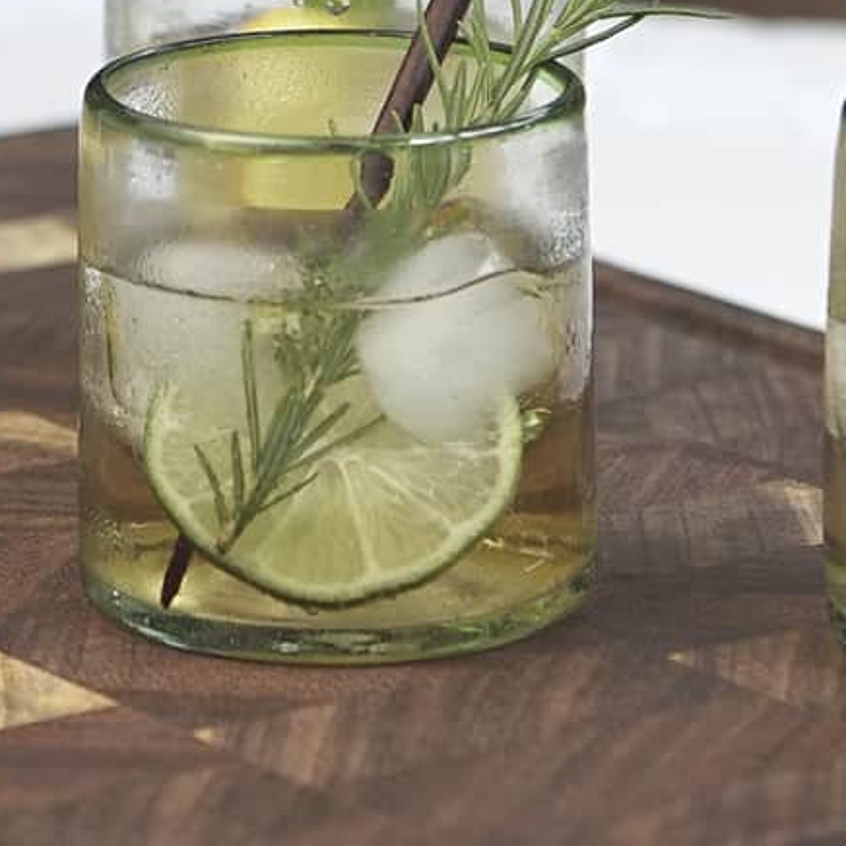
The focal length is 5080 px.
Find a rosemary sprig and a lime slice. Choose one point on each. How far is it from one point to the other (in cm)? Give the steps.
Rosemary sprig: pixel (420, 198), depth ≈ 78.1 cm
Lime slice: pixel (342, 501), depth ≈ 78.5 cm
Offset in the image plane ≈ 4.8 cm
Depth offset = 78.5 - 78.1 = 0.4 cm
Distance = √(offset in the image plane² + depth offset²) = √(4.8² + 0.4²) = 4.8 cm
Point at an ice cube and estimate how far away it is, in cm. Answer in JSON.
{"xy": [455, 338], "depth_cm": 78.6}
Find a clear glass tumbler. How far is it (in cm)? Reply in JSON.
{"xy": [330, 357], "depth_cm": 78.0}
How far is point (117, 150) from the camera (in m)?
0.799
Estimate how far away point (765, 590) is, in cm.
82.2
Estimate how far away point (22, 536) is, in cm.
85.5
